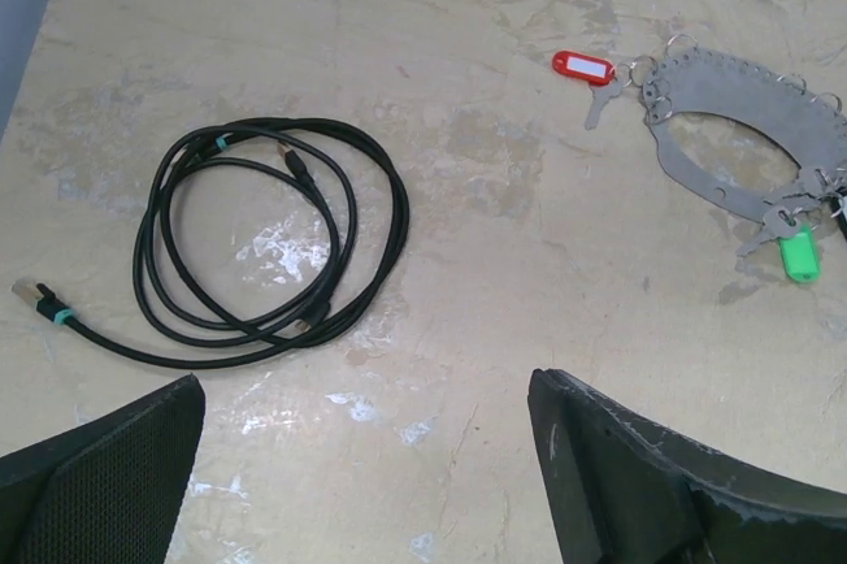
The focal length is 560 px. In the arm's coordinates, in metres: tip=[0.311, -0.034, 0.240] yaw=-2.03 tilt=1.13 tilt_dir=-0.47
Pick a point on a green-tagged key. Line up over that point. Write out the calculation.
Green-tagged key: pixel (799, 248)
Where the gripper would land: (381, 421)
Offset right in the image ≈ 0.300 m
Offset up in the image ≈ 0.122 m
Image right, in the arm's axes = (cos(yaw), sin(yaw)) = (cos(-2.03), sin(-2.03)) = (-0.443, -0.896)
Image up, in the arm's axes = (-sin(yaw), cos(yaw)) = (0.896, -0.443)
Move = offset right * image right + offset up * image up = 0.300 * (-0.443, -0.896) + 0.122 * (0.896, -0.443) = (-0.024, -0.323) m
Goal = tip + move = (0.311, -0.034) + (-0.024, -0.323) = (0.287, -0.357) m
Length of the move = sqrt((-0.024)^2 + (-0.323)^2) = 0.324 m
Lined up before the move (within 0.02 m)? 0.324 >= 0.02, so no
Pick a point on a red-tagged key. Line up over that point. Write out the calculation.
Red-tagged key: pixel (581, 66)
Where the gripper would land: (381, 421)
Offset right in the image ≈ 0.150 m
Offset up in the image ≈ 0.267 m
Image right, in the arm's axes = (cos(yaw), sin(yaw)) = (cos(-2.03), sin(-2.03)) = (-0.443, -0.896)
Image up, in the arm's axes = (-sin(yaw), cos(yaw)) = (0.896, -0.443)
Move = offset right * image right + offset up * image up = 0.150 * (-0.443, -0.896) + 0.267 * (0.896, -0.443) = (0.173, -0.253) m
Goal = tip + move = (0.311, -0.034) + (0.173, -0.253) = (0.484, -0.287) m
Length of the move = sqrt(0.173^2 + (-0.253)^2) = 0.306 m
Lined up before the move (within 0.02 m)? 0.306 >= 0.02, so no
